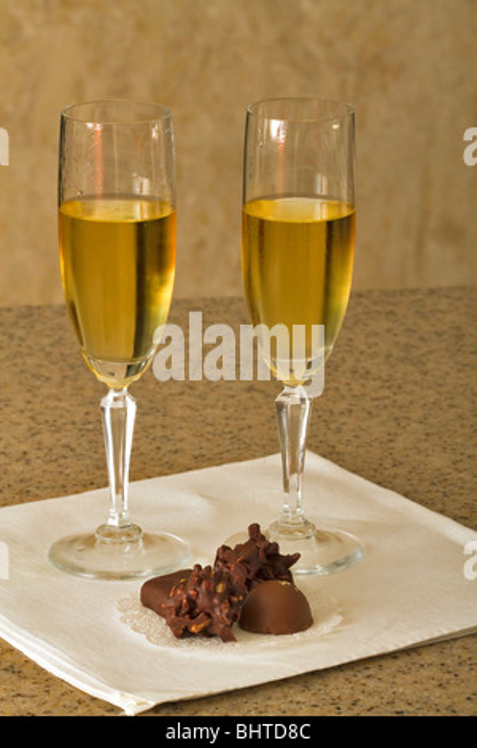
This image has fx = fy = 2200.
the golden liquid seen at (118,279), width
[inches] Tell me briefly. Probably around 1.8 inches.
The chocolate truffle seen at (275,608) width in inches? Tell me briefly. 1.1 inches wide.
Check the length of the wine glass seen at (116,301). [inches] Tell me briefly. Approximately 8.0 inches.
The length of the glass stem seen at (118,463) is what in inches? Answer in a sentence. I make the glass stem seen at (118,463) about 2.6 inches.
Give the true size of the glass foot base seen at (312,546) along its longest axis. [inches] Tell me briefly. Estimated 2.4 inches.
